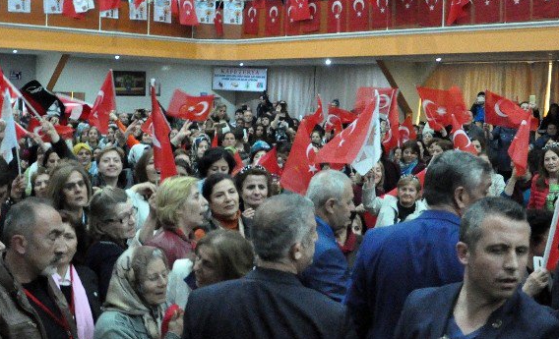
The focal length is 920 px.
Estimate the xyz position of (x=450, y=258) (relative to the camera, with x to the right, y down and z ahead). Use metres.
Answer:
(0.70, 0.37, 3.79)

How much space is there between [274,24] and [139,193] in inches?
653

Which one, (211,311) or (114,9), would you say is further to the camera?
(114,9)

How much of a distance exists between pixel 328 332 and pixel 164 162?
18.1 feet

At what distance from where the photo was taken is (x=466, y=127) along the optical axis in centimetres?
1524

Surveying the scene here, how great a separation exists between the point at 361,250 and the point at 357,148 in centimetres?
408

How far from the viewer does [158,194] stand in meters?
5.42

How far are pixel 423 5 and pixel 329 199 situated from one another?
1574 centimetres

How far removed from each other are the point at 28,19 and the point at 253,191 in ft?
58.2

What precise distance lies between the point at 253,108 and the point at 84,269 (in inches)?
974

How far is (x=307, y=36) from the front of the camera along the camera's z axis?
2265 centimetres

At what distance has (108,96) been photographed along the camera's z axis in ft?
41.9

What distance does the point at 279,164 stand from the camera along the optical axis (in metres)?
12.1

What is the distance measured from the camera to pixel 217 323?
330 cm

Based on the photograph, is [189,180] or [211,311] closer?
[211,311]

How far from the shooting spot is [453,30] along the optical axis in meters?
19.2

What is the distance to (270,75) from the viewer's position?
2906cm

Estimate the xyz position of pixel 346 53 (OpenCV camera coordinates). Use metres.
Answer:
(1.59, -2.73, 21.67)

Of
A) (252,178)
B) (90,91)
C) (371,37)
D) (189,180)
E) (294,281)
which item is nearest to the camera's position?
(294,281)

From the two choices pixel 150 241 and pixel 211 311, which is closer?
pixel 211 311

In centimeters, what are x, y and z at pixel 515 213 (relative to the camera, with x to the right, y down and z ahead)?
(79, 15, 311)

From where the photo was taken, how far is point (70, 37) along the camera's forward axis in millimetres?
23594

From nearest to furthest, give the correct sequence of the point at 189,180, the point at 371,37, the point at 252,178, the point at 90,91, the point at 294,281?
1. the point at 294,281
2. the point at 189,180
3. the point at 252,178
4. the point at 371,37
5. the point at 90,91
